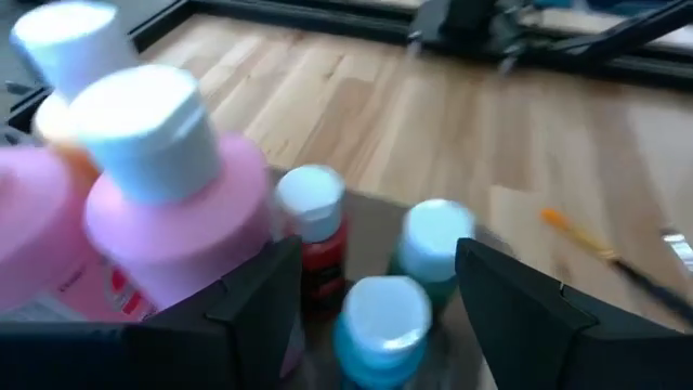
Tell me how to nudge the arm so it's aiming right at the white cap located at x=68, y=34.

left by 3.5 inches, then up by 2.6 inches

How far ahead of the fingertips is the white cap located at x=68, y=34, measured along the gripper's pointing direction?

0.4 inches

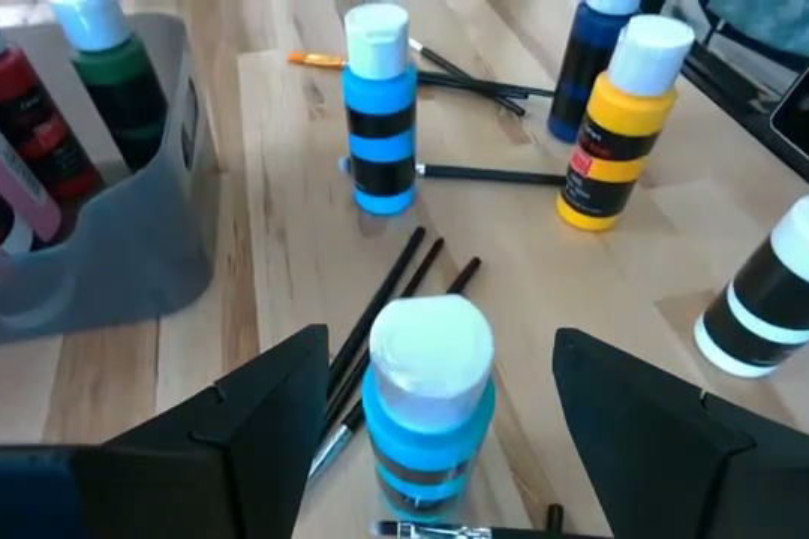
Tell me how to nudge the arm so it's aiming right at the green bottle.

left by 5.7 inches, then up by 2.9 inches

How far ahead of the fingertips is the green bottle, measured along the gripper's pointing direction?

5.7 inches

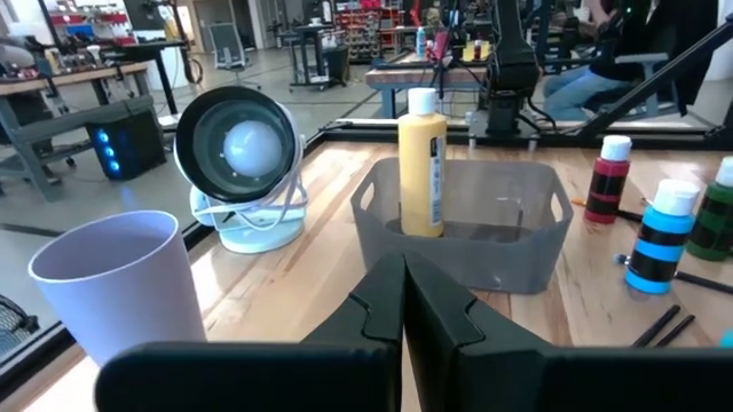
How far ahead of the fingertips is the white cap located at x=678, y=192, measured along the gripper's pointing direction?

7.2 inches

